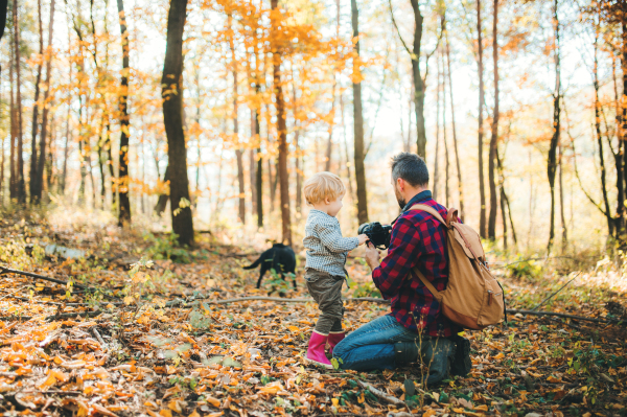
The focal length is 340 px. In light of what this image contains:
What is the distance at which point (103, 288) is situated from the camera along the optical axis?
4.11m

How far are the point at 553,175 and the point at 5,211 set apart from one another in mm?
16812

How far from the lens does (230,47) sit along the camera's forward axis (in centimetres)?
771

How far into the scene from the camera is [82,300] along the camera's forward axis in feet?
11.8

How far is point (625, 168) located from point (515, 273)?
5245 millimetres

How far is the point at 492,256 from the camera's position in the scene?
8.73 m

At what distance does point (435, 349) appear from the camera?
2572 mm

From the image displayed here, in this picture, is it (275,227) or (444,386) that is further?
(275,227)

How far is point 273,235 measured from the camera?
11719 mm

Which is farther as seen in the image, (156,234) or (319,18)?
(319,18)

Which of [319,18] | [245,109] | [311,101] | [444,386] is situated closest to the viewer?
[444,386]

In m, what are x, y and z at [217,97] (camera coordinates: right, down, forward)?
(-2.28, -2.64, 8.22)

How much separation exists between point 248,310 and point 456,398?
2523mm

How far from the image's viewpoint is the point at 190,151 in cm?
923

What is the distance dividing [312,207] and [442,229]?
3.78 ft

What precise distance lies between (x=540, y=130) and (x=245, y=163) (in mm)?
17951

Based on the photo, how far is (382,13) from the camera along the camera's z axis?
41.1ft

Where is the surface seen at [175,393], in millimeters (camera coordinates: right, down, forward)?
(-868, 1159, 2162)

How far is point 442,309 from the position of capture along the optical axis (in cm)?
252

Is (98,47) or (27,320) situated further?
(98,47)

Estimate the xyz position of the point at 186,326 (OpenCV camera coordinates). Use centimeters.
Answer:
(-119, 111, 324)

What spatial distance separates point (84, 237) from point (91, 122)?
376 centimetres

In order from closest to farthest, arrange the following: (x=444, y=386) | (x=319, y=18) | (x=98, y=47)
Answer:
(x=444, y=386)
(x=98, y=47)
(x=319, y=18)
